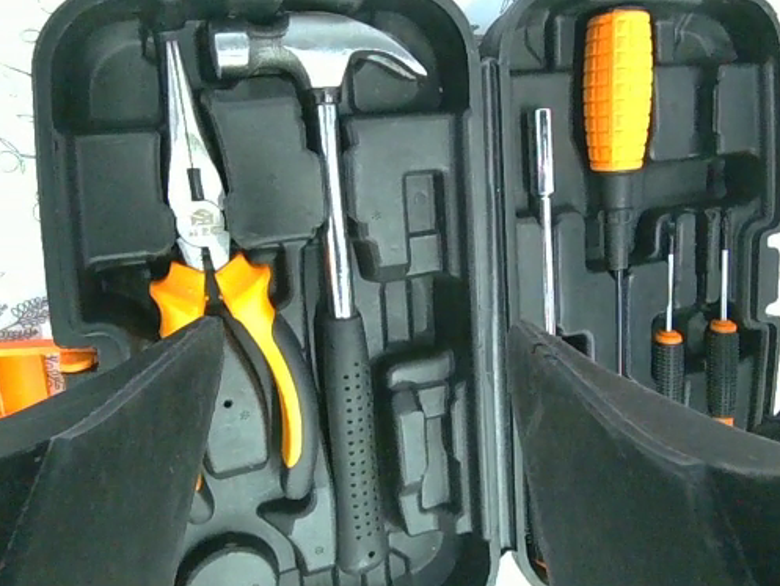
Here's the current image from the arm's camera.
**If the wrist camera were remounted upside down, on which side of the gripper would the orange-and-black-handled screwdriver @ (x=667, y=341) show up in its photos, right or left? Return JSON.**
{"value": "left"}

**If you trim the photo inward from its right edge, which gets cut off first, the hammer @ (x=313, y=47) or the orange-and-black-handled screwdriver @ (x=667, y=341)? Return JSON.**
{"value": "the orange-and-black-handled screwdriver"}

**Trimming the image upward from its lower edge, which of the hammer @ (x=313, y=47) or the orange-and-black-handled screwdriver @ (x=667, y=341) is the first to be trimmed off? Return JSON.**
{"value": "the orange-and-black-handled screwdriver"}

